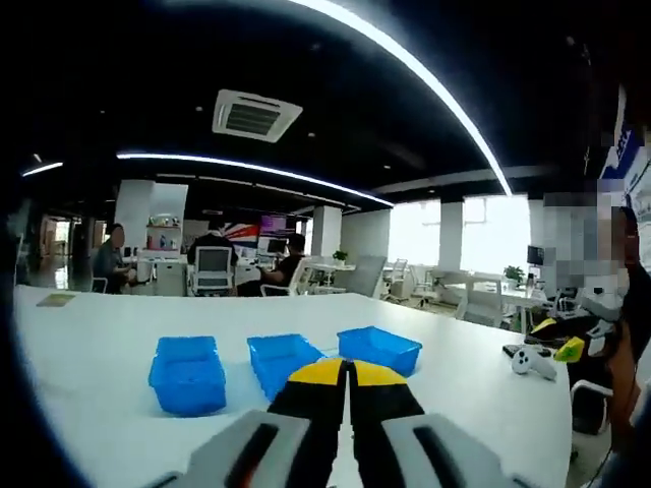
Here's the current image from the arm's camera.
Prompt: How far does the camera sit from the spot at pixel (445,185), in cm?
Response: I'd say 382.0 cm.

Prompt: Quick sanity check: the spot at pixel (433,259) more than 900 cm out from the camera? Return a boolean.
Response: false

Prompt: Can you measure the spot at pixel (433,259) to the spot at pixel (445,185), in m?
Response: ~1.647 m

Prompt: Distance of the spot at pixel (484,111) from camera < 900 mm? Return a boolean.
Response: false

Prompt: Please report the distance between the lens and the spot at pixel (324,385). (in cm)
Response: 8.2 cm or so.

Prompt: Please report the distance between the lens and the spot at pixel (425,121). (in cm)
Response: Close to 212.9 cm.

